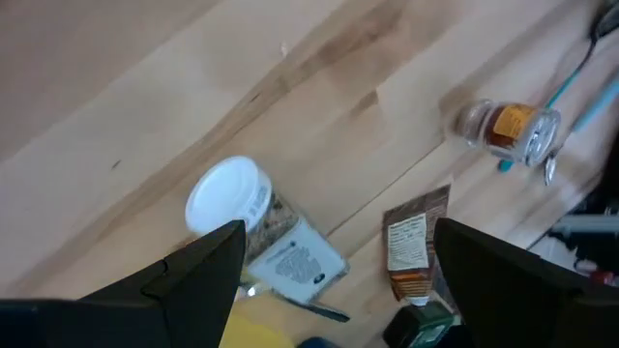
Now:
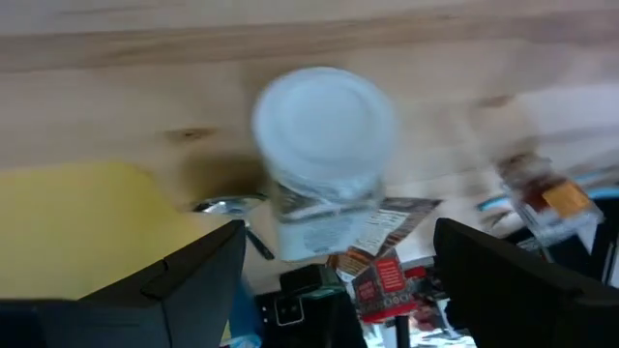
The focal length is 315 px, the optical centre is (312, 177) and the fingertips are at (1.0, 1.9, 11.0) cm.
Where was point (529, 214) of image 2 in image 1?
[504, 153]
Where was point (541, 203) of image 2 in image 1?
[502, 138]
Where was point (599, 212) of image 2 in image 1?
[548, 113]
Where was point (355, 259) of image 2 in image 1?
[413, 280]
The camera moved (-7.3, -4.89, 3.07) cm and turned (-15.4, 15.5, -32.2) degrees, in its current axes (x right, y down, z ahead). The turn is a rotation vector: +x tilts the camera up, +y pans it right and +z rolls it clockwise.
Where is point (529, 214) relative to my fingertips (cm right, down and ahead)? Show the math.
Match in image 1: (504, 153)
Lens distortion: small
Without the rotation = (504, 153) rotated by (15.4, -15.5, 32.2) degrees = (414, 152)
Shift in x = 414 − 529 = -115 px
Pixels from centre = 414 − 312 = 102 px
Depth = (focal length × move right − pixels from centre × move ahead) / shift = (315 × (-7.3) − 102 × 3.07) / (-115) = (-2299.5 − 313.14) / (-115) = -2612.64 / (-115) = 22.7 cm
Right of the camera ≈ 15.9 cm
Down from the camera ≈ 2.7 cm
Offset = (right, down, depth) − fingertips = (15.9, 2.7, 22.7) − (1.0, 1.9, 11.0) = (14.9, 0.8, 11.7) cm
Is that point where the fingertips would close? no
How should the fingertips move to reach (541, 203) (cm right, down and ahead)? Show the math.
Match in image 1: (502, 138)
Lens distortion: small
Without the rotation = (502, 138) rotated by (15.4, -15.5, 32.2) degrees = (421, 140)
Shift in x = 421 − 541 = -120 px
Pixels from centre = 421 − 312 = 109 px
Depth = (focal length × move right − pixels from centre × move ahead) / shift = (315 × (-7.3) − 109 × 3.07) / (-120) = (-2299.5 − 334.63) / (-120) = -2634.13 / (-120) = 22.0 cm
Right of the camera ≈ 16.2 cm
Down from the camera ≈ 1.9 cm
Offset = (right, down, depth) − fingertips = (16.2, 1.9, 22.0) − (1.0, 1.9, 11.0) = (15.2, 0.0, 11.0) cm
Is that point where the fingertips would close? no
